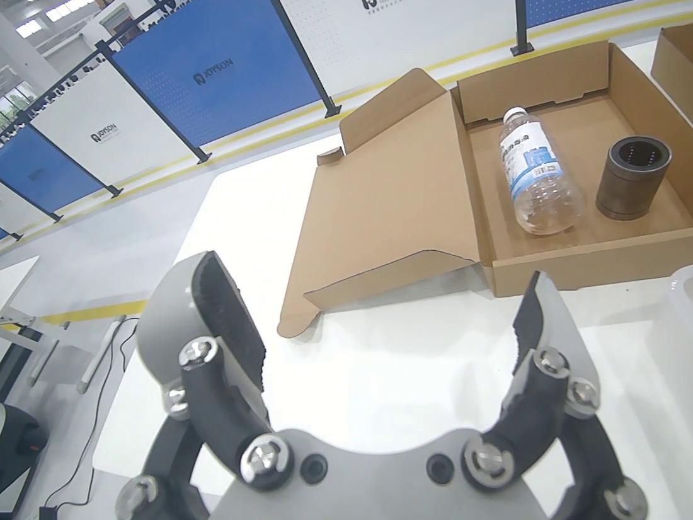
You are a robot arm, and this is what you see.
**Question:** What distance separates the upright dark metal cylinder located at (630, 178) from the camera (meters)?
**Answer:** The upright dark metal cylinder located at (630, 178) lies at roughly 0.266 meters from the camera.

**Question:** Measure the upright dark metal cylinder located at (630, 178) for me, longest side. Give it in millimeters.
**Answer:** A ruler laid along the upright dark metal cylinder located at (630, 178) would read about 83 millimeters.

